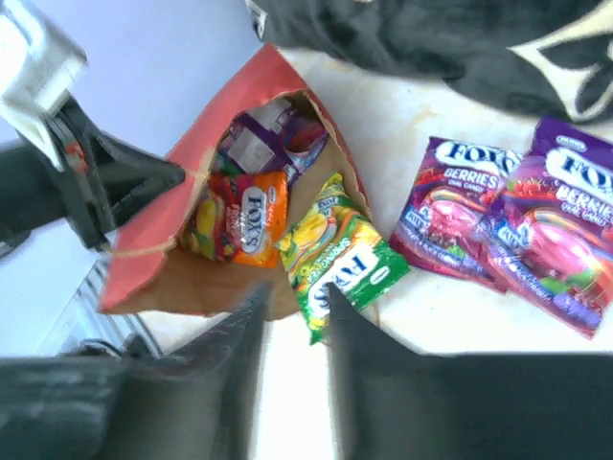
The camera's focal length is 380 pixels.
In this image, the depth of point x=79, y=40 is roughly 558 millimeters.
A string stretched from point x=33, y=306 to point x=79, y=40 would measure 481 millimeters.
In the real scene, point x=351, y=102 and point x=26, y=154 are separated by 416 millimeters, point to point.
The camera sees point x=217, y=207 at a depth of 550 millimeters.
